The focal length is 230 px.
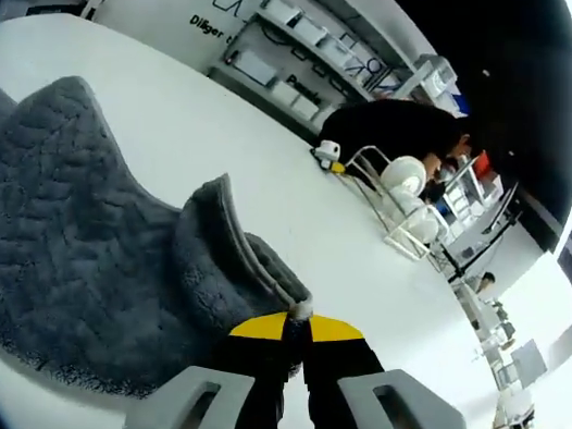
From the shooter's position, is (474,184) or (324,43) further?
(474,184)

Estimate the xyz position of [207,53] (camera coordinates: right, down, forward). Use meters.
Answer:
(-0.815, -1.626, 1.833)

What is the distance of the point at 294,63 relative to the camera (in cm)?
205.3

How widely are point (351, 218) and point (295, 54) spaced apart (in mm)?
2201

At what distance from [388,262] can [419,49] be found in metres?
2.898

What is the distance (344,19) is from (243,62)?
1144mm

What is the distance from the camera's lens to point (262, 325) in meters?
0.091

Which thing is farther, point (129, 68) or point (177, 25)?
point (177, 25)

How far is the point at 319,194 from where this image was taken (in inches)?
20.50

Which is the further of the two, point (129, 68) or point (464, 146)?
point (464, 146)

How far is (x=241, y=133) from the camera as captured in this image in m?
0.483

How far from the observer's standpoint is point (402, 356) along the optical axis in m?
0.277

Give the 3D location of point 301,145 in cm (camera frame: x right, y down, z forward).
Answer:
(5.5, -24.1, 78.2)

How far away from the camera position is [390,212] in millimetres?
664

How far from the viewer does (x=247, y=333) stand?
0.278 feet

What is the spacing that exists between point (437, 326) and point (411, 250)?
287 millimetres

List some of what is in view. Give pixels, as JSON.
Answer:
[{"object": "towel", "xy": [73, 222]}]

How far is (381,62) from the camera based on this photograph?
2.080 meters
